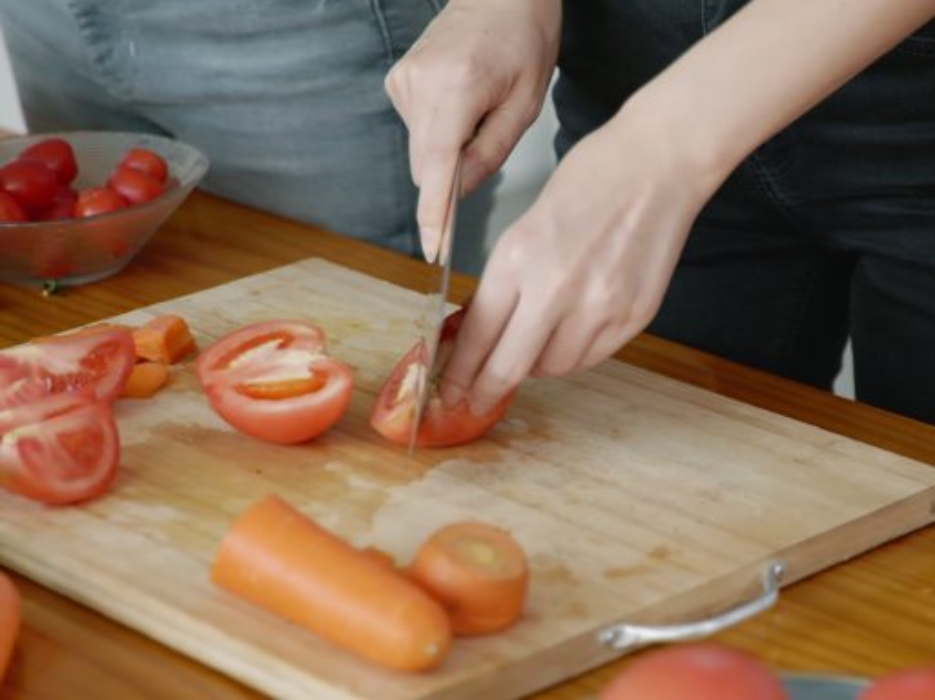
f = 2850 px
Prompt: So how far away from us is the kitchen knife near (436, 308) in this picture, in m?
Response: The camera is 1.40 metres from the kitchen knife near (436, 308).

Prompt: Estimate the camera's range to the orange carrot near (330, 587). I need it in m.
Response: Its depth is about 1.25 metres.

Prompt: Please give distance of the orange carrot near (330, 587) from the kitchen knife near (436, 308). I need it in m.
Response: About 0.19 metres.

